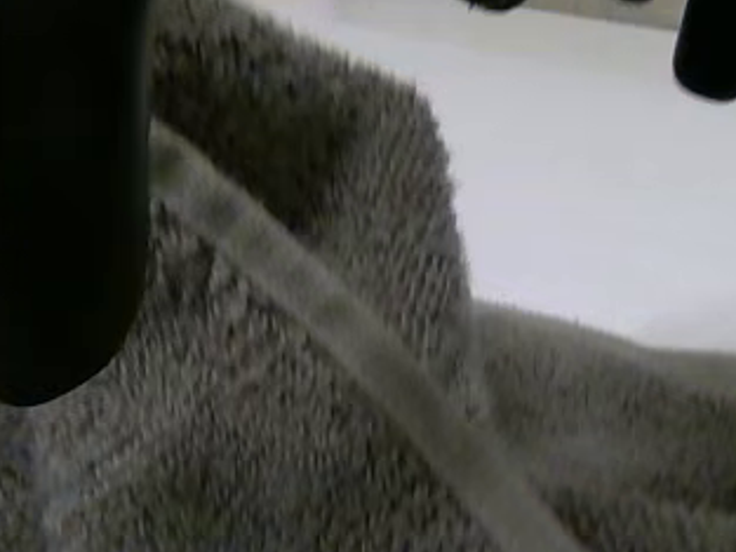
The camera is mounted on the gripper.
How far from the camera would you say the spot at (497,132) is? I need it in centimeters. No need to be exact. I'd estimate 50 cm.
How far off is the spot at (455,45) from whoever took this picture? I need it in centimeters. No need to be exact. The depth is 68 cm.
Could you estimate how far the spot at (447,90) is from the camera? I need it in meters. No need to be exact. Estimated at 0.57 m.
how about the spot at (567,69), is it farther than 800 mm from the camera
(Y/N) N.
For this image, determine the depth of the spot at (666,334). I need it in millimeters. The spot at (666,334) sits about 305 mm away.
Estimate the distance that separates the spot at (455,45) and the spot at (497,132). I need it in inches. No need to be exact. Approximately 8 in.
